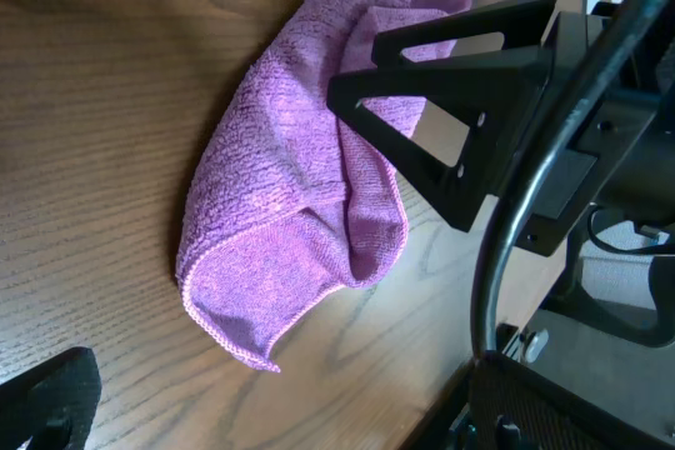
Input: Is the cloth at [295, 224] less than 20 cm away from the gripper tips or not?
Output: yes
